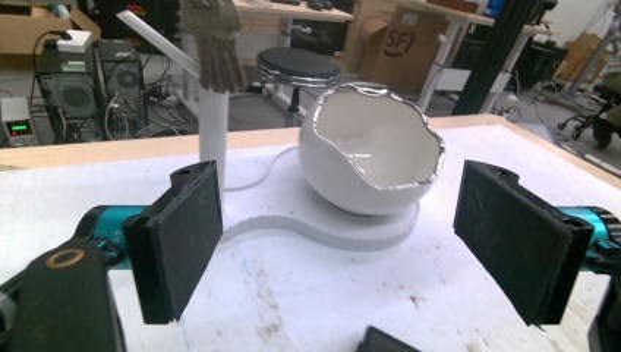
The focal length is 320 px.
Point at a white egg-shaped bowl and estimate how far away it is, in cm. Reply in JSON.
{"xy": [366, 147], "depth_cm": 35.4}
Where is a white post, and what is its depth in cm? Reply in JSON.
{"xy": [214, 125], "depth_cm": 22.3}
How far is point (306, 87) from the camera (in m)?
1.092
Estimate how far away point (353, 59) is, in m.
2.804
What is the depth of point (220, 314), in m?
0.218
